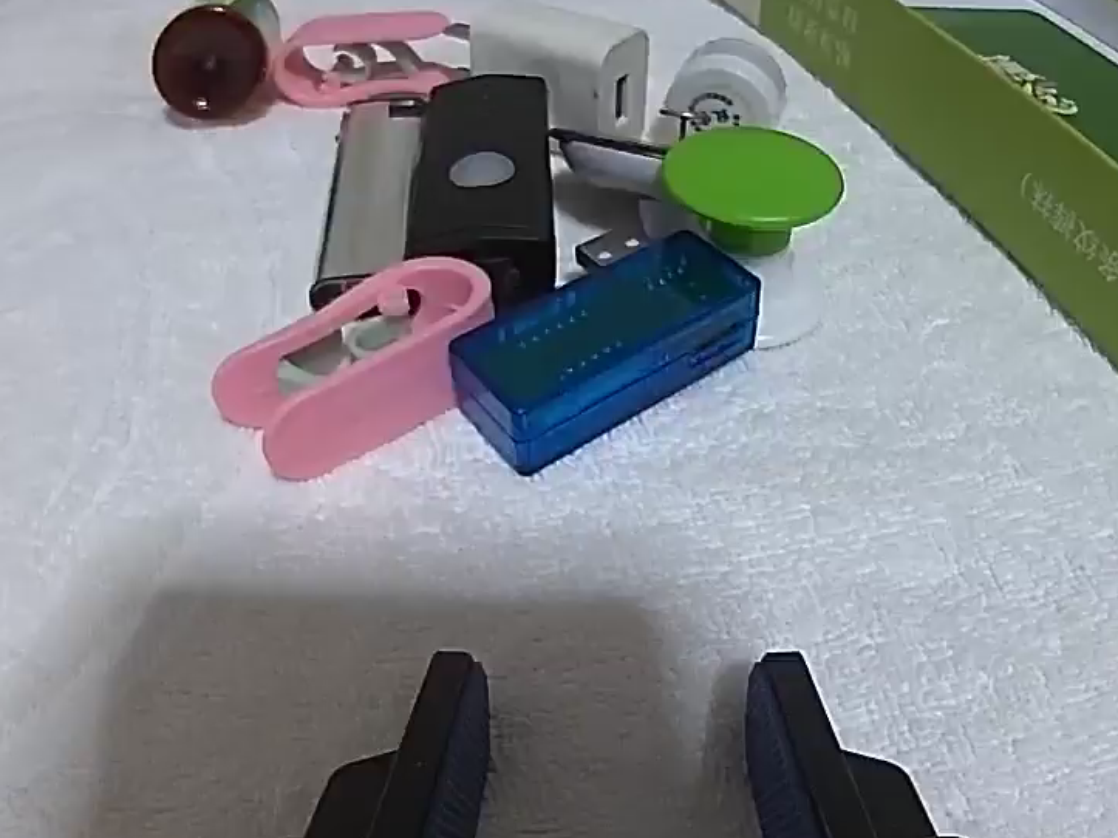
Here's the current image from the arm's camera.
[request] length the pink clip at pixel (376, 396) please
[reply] 0.044 metres.
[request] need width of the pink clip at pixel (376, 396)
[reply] 0.026 metres.
